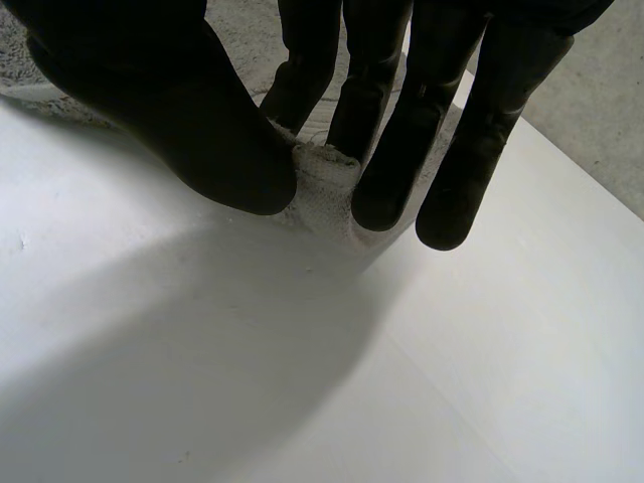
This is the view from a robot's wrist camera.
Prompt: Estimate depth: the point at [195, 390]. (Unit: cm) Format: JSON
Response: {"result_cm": 12.7}

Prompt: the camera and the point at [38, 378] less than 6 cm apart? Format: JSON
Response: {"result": false}

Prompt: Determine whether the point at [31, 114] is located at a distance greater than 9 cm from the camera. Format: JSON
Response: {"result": true}

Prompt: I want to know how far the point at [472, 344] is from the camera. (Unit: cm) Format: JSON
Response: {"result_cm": 20.6}

